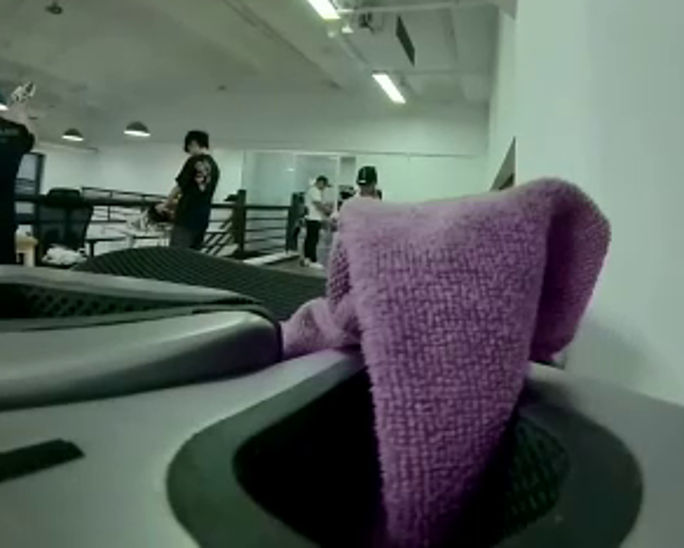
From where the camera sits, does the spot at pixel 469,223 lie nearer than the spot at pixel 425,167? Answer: Yes
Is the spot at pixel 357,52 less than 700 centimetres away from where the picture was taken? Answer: Yes
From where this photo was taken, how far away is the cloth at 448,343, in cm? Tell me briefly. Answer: I'd estimate 7.1 centimetres.
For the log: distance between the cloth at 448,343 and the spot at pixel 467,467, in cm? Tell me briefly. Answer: Roughly 2.9 centimetres.
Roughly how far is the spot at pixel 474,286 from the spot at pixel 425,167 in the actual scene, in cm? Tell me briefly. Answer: Roughly 485.7 centimetres in a straight line.
